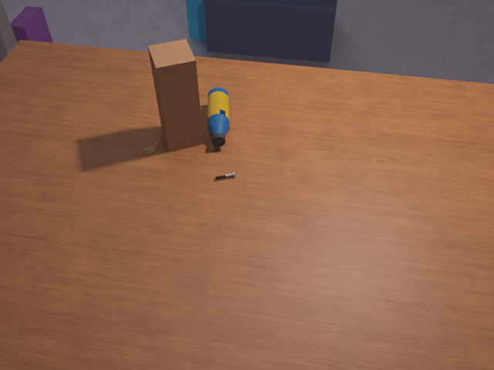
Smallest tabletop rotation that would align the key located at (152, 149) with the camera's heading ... 37 deg
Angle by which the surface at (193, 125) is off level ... 90 deg
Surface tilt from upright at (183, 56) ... 90 deg
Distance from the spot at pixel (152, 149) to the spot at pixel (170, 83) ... 7.4 in
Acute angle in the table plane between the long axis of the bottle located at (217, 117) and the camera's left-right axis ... 88 deg
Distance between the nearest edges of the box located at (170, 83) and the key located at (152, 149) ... 0.5 in
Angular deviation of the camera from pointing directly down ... 42 deg
